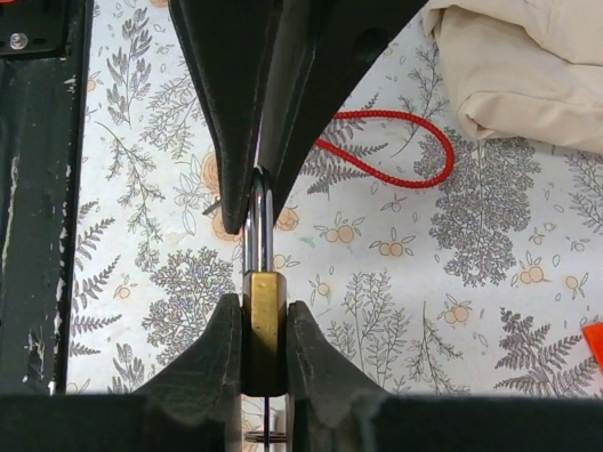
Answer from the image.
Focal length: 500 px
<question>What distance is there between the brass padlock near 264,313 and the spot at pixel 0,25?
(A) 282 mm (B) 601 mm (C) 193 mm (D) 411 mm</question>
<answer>(D)</answer>
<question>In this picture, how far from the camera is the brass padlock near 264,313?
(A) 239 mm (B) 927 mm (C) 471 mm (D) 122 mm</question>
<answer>(D)</answer>
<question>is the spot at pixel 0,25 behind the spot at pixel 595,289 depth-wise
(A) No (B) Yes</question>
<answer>(B)</answer>
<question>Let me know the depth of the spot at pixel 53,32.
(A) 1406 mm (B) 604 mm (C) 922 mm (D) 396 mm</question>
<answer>(D)</answer>
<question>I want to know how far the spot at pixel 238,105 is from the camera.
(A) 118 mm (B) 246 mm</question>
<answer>(A)</answer>
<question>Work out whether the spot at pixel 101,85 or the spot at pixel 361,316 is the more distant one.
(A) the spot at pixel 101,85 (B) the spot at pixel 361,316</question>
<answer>(A)</answer>
